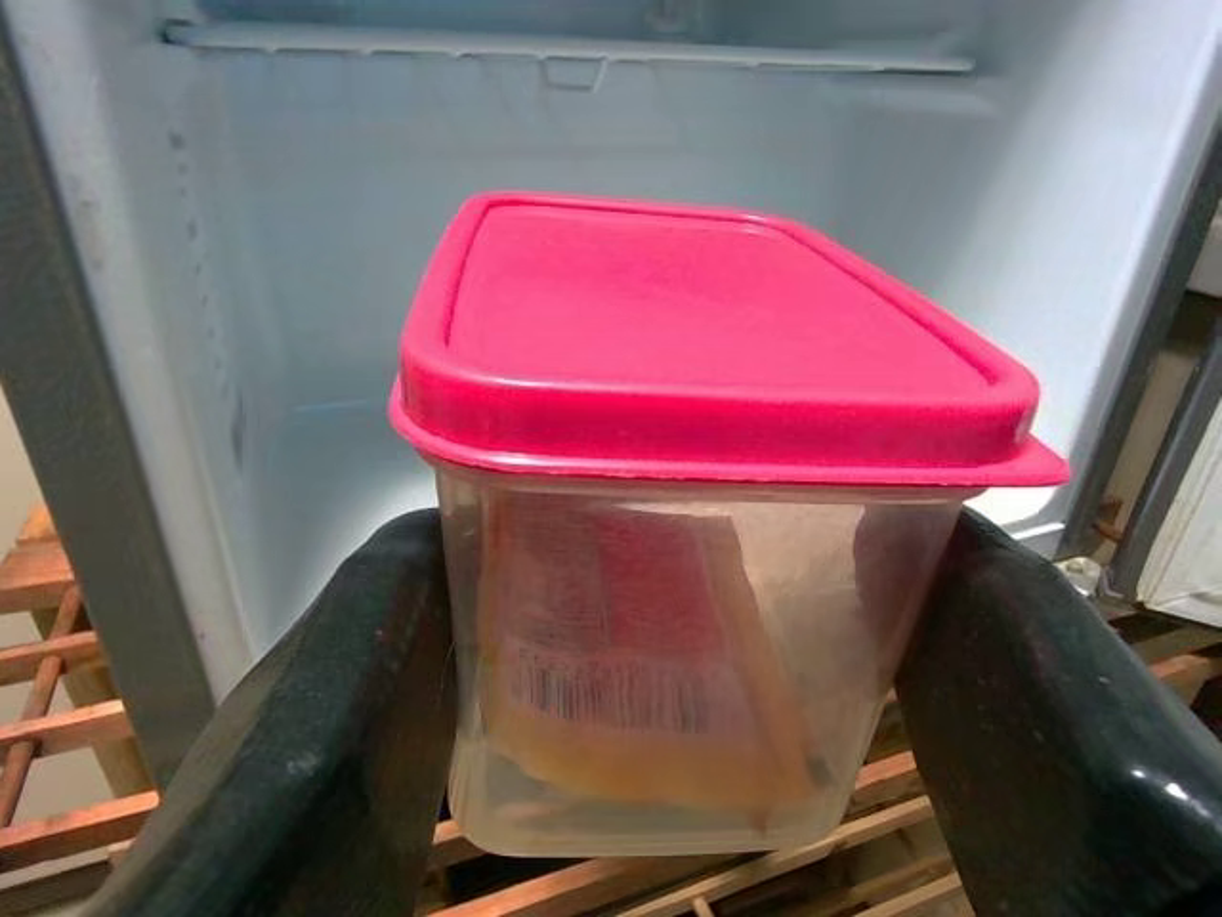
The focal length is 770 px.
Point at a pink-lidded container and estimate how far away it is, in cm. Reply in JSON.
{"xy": [707, 438], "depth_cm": 6.7}
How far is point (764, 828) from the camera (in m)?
0.102
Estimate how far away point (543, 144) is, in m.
0.381
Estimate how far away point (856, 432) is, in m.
0.068
